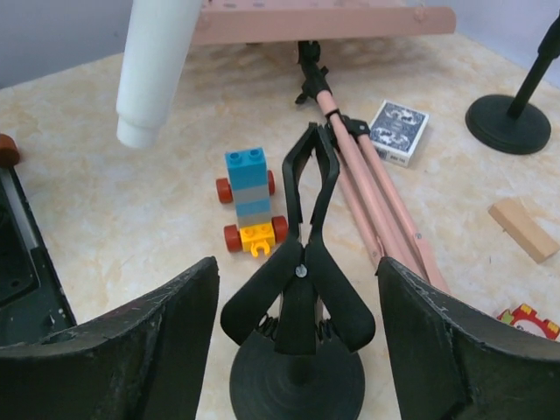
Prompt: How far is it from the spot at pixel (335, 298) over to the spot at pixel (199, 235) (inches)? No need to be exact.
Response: They're about 11in apart.

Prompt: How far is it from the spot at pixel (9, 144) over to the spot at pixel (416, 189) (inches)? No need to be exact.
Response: They're about 19in apart.

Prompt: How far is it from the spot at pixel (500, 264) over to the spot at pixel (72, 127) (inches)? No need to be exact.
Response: They're about 21in apart.

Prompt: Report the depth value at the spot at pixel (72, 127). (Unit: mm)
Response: The camera is 508mm from the spot at pixel (72, 127).

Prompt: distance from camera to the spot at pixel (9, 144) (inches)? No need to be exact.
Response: I'd estimate 18in.

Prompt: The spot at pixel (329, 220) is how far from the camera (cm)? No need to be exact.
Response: That's 41cm.

